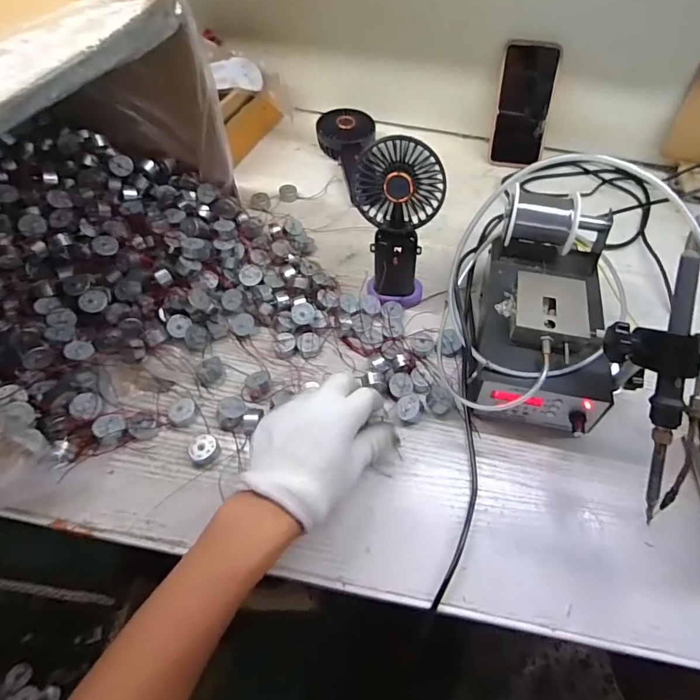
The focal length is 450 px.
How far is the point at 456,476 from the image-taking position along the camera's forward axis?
407 millimetres

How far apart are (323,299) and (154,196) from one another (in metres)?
0.24

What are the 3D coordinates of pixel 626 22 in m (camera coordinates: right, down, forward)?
(0.385, -0.457, 0.522)

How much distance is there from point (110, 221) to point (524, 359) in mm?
448

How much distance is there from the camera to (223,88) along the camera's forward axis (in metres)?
0.58

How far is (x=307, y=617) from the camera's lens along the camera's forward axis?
61.8 cm

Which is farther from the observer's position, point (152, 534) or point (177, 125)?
point (177, 125)

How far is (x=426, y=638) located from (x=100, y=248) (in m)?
0.61

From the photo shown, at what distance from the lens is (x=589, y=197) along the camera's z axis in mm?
582

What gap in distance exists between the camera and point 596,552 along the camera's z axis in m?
0.37

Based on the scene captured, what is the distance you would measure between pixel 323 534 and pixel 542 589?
17.6cm

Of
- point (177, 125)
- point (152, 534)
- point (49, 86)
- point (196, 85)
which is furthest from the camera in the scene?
point (177, 125)

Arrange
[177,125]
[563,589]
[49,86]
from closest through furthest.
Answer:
[49,86] → [563,589] → [177,125]

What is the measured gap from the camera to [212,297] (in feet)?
1.65

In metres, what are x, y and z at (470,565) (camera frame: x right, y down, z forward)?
(0.099, 0.165, 0.370)

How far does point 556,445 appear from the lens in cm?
41.4

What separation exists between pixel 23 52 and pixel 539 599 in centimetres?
52.8

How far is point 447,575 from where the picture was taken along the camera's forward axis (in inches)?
14.19

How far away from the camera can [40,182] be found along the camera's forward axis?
506 millimetres

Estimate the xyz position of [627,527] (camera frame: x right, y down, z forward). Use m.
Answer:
(0.236, 0.146, 0.372)

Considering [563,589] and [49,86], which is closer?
[49,86]

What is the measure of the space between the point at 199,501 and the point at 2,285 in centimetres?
29.4

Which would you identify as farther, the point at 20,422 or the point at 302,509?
the point at 20,422
